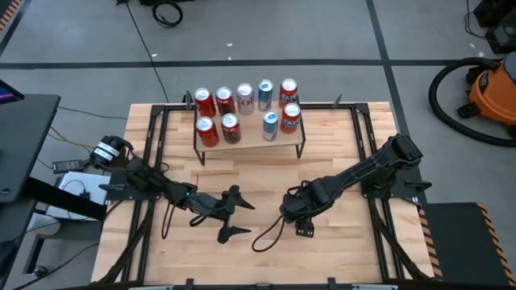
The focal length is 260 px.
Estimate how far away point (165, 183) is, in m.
0.754
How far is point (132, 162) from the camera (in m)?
0.680
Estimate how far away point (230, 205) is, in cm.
78.1
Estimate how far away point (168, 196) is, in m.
0.779
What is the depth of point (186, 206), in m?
0.775
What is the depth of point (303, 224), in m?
0.801
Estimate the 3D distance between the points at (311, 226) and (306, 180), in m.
0.150
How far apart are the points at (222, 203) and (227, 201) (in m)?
0.027
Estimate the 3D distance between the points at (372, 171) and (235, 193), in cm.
43.4
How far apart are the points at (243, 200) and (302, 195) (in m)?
0.243
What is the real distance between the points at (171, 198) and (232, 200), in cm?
18.4
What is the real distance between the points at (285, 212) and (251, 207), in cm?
19.6
